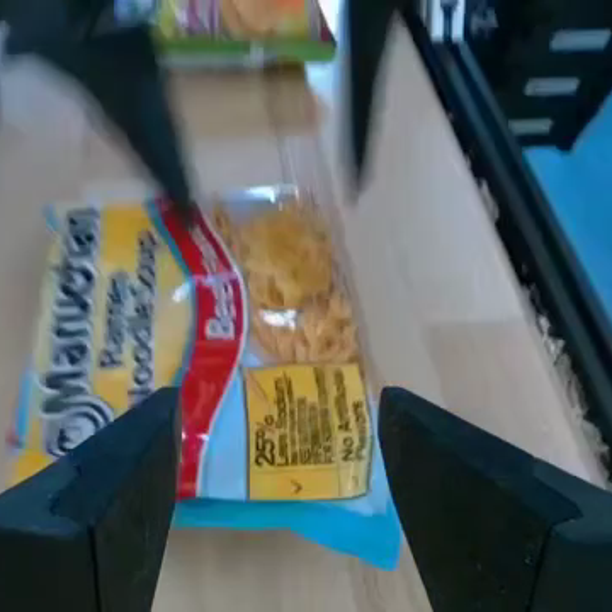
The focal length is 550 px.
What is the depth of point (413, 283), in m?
0.233
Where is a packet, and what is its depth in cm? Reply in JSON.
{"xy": [201, 306], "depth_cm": 18.5}
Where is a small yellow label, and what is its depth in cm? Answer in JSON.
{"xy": [308, 408], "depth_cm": 16.5}
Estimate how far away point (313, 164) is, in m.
0.270
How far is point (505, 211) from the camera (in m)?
0.255
